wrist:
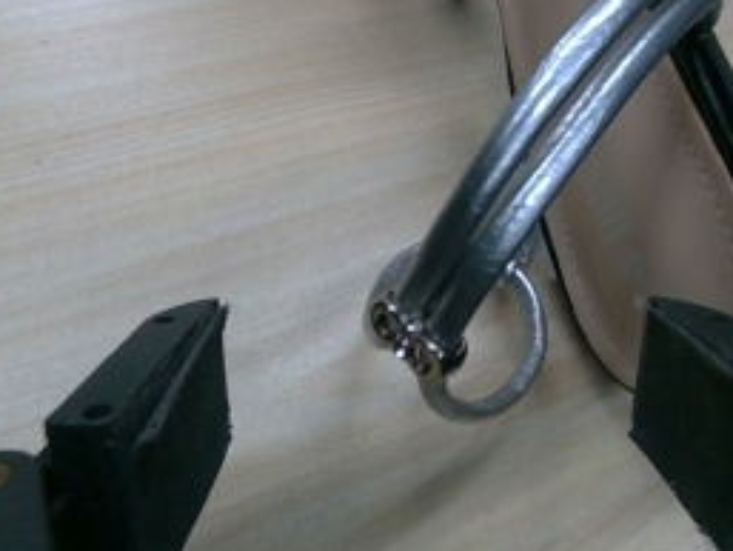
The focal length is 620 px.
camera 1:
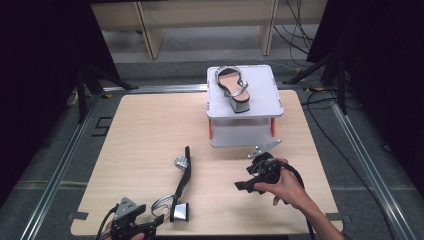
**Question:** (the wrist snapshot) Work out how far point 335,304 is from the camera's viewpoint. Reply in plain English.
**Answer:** That's 0.152 m.

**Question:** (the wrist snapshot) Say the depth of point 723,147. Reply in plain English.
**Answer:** Around 0.111 m.

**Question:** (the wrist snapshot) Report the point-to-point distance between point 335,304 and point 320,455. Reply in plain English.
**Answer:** Roughly 0.037 m in a straight line.

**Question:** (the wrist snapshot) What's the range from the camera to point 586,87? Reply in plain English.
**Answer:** Around 0.095 m.

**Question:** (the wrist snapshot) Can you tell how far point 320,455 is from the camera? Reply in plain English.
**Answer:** Estimated at 0.133 m.

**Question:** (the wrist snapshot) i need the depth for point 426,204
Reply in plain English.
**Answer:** 0.172 m from the camera.

